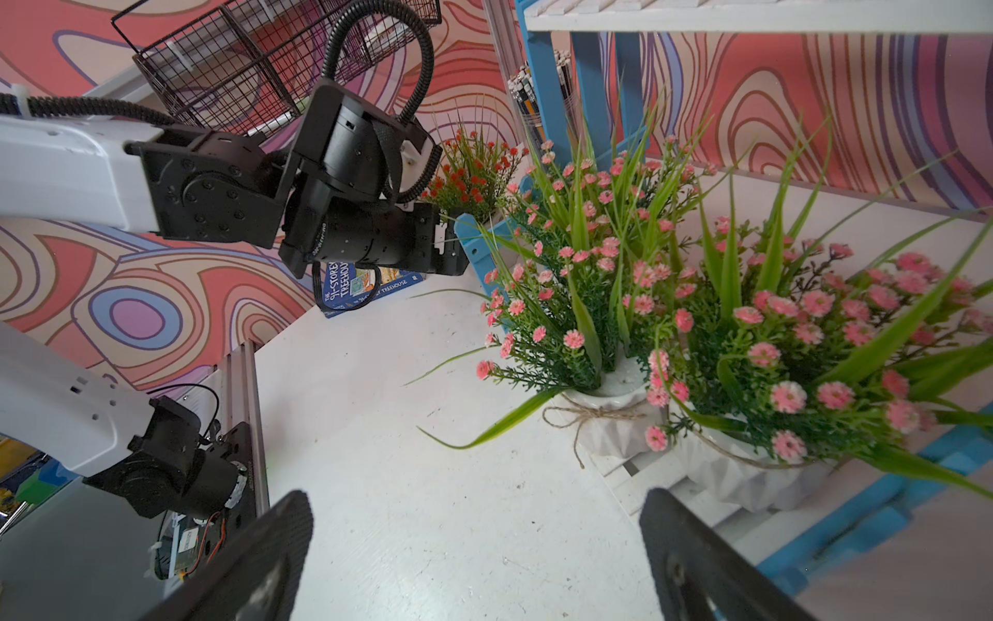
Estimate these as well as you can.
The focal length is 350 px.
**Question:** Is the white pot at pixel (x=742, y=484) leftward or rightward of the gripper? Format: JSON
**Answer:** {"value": "right"}

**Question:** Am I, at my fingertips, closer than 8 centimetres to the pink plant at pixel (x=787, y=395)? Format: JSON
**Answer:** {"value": false}

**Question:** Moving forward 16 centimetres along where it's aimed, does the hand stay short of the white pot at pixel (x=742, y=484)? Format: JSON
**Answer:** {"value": false}

